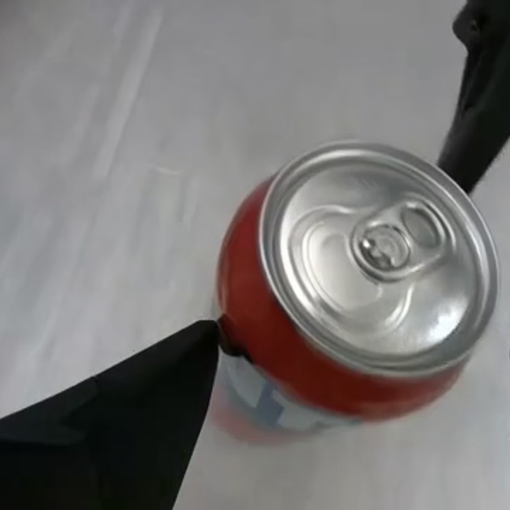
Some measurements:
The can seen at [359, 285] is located 0.03 m from the end effector's fingertips.
